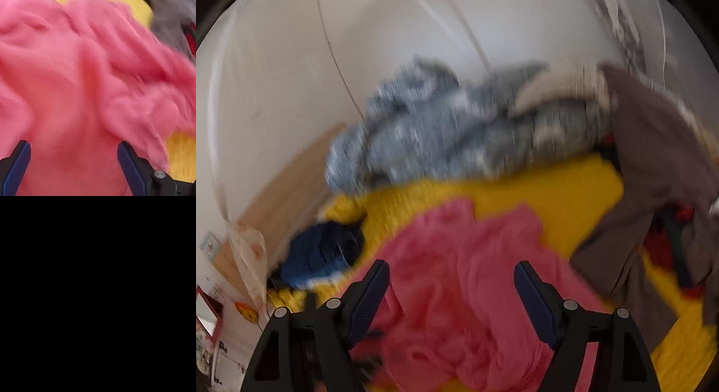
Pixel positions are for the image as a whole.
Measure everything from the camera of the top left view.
The brown garment at (173, 4) lies at roughly 16.4 inches from the camera.
Point (193, 55) and point (182, 28) sit about 3.3 inches from each other.
Measured from the camera, point (180, 1) sits behind point (148, 194) by 13.7 inches.
